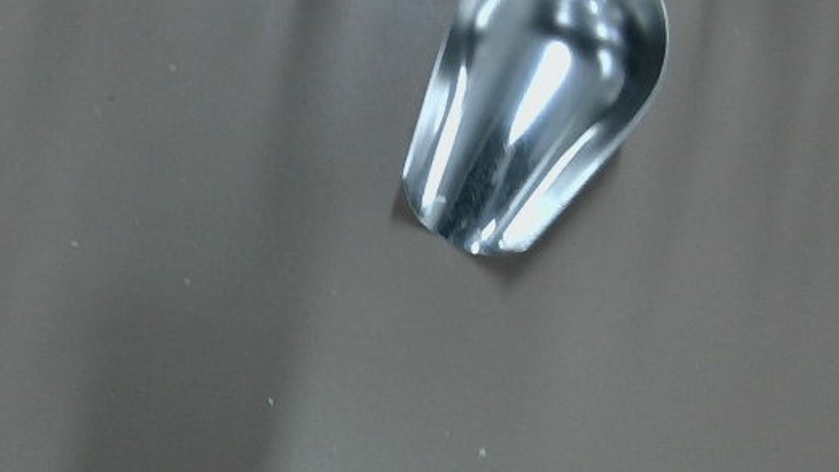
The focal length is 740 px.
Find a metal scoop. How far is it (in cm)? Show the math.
Pixel: (553, 52)
Opposite edges: (462, 1), (657, 81)
Size in the image = √((657 − 462)² + (81 − 1)²) = 211 px
True size ≈ 9.7 cm
Distance from the camera = focal length × true size ÷ size in the image = 740 × 9.7 ÷ 211 = 34.0 cm
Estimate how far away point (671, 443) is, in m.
0.359
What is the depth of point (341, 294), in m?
0.358
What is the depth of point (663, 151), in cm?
37.3
